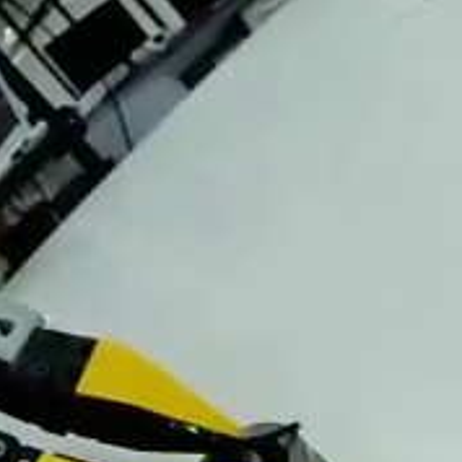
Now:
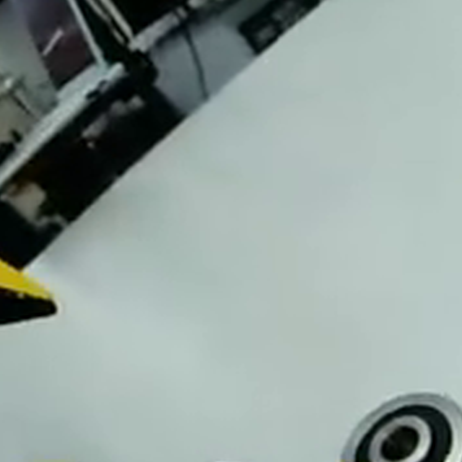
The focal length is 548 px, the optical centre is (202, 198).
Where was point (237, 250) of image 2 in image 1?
[139, 291]
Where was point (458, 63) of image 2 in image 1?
[360, 76]
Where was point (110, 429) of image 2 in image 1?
out of view
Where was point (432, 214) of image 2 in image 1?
[320, 229]
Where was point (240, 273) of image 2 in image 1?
[138, 314]
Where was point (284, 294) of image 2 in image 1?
[174, 331]
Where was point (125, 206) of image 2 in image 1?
[52, 261]
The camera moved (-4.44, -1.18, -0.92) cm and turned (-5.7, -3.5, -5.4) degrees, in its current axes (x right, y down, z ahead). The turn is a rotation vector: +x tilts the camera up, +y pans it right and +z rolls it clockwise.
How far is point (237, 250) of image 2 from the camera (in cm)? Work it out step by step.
Match in image 1: (139, 291)
Lens distortion: small
With the camera's turn undone = (139, 291) rotated by (5.7, 3.5, 5.4) degrees = (167, 231)
Shift in x = 167 - 237 = -70 px
Pixels from centre = 167 - 202 = -35 px
Depth = (focal length * move right - pixels from centre * move ahead) / shift = (548 * (-4.44) - (-35) * (-0.92)) / (-70) = (-2433.12 - 32.2) / (-70) = -2465.32 / (-70) = 35.2 cm
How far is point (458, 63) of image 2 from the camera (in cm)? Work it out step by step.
Match in image 1: (360, 76)
Lens distortion: too large to triangulate
Estimated depth ~ 36.9 cm
